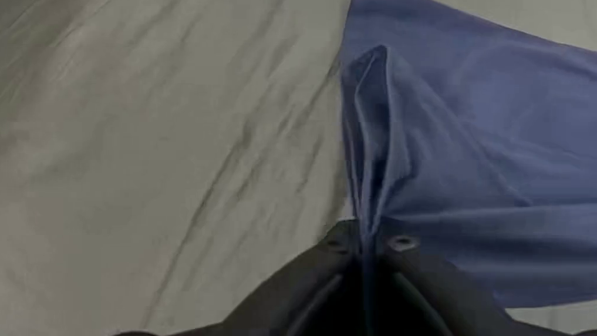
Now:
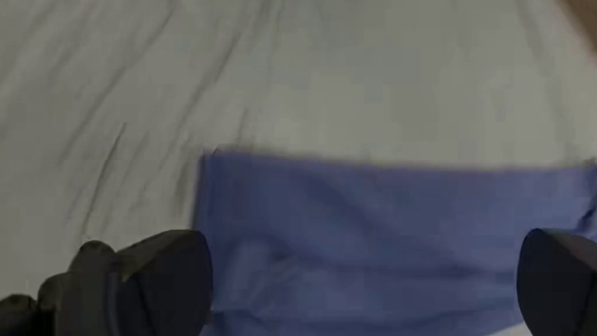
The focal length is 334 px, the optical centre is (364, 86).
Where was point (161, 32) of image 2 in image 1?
[271, 56]
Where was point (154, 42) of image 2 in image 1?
[262, 68]
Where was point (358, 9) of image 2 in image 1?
[490, 33]
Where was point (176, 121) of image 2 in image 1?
[284, 159]
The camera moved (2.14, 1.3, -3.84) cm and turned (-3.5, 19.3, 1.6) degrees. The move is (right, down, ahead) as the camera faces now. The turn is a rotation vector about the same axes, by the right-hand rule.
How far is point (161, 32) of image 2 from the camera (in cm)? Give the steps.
Same point in image 1: (271, 56)
Lens distortion: too large to triangulate
Depth by eye ≈ 27.1 cm
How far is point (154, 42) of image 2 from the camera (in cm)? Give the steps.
Same point in image 1: (262, 68)
Lens distortion: too large to triangulate
Depth by eye ≈ 26.2 cm
